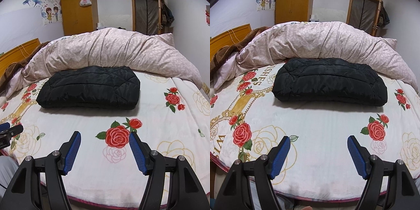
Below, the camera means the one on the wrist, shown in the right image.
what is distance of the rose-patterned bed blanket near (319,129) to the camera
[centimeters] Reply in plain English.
Looking through the camera, the rose-patterned bed blanket near (319,129) is about 33.2 cm away.
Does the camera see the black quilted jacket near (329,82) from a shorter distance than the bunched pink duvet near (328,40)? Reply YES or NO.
YES
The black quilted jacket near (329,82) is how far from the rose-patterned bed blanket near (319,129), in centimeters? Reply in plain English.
The 3D distance between the rose-patterned bed blanket near (319,129) and the black quilted jacket near (329,82) comes to 17.0 cm.
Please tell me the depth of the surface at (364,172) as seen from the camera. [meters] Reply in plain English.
From where the picture was taken, the surface at (364,172) is about 0.058 m away.
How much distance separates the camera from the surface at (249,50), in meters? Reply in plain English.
The distance from the camera to the surface at (249,50) is 0.500 m.
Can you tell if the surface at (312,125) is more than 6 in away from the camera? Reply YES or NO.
YES
